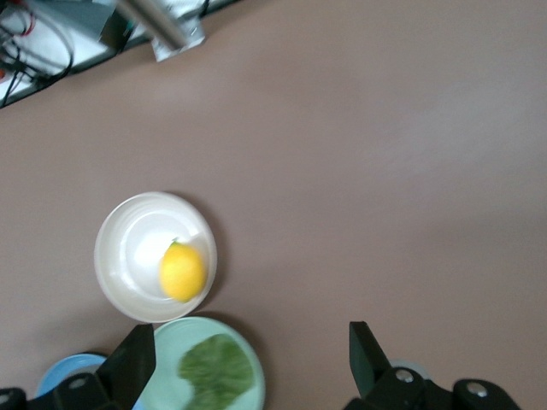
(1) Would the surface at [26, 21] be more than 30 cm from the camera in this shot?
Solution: Yes
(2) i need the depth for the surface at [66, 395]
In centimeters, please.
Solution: 9.7 cm
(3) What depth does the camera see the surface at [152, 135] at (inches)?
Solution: 20.9 in
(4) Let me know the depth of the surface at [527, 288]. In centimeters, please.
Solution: 43.0 cm
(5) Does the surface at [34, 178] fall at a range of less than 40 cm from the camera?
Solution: No
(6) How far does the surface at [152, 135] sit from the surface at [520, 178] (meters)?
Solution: 0.535 m
